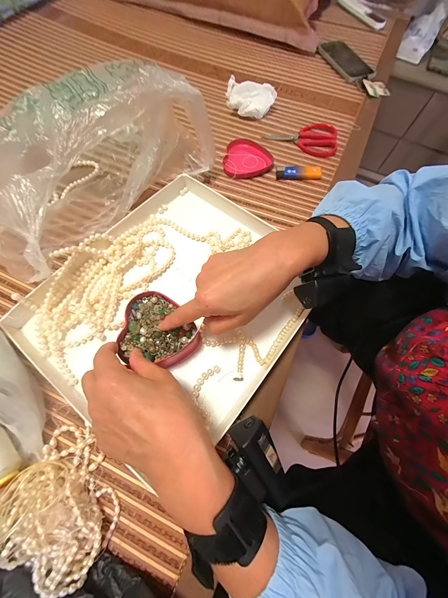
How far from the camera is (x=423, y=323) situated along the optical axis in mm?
292

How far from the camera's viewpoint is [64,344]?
0.31 metres

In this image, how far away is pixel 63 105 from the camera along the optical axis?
286 mm

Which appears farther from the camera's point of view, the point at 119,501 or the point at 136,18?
the point at 136,18

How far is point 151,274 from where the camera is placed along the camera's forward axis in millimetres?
345

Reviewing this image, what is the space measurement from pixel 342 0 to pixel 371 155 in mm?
483

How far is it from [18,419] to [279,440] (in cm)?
64.3

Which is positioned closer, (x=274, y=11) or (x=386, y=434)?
(x=386, y=434)

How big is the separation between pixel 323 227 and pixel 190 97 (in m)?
0.27

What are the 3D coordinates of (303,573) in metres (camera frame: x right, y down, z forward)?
(0.055, 0.191, 0.169)

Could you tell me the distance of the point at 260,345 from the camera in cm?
31.7

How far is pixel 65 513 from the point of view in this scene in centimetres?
22.3

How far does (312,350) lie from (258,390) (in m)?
0.54

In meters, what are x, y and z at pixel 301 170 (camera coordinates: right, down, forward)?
(0.140, -0.232, 0.438)

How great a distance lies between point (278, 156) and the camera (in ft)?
1.55

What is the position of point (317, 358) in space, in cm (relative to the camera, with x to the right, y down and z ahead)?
(30.0, 19.1, 78.1)

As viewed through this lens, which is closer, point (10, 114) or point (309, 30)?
point (10, 114)

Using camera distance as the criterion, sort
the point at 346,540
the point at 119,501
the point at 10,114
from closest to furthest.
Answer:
the point at 346,540 < the point at 119,501 < the point at 10,114

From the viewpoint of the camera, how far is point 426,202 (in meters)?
0.26

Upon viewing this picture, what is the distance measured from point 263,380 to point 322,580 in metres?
0.16

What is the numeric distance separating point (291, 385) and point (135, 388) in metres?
0.66

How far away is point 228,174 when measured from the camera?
447mm

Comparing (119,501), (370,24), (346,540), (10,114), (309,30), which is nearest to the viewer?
(346,540)
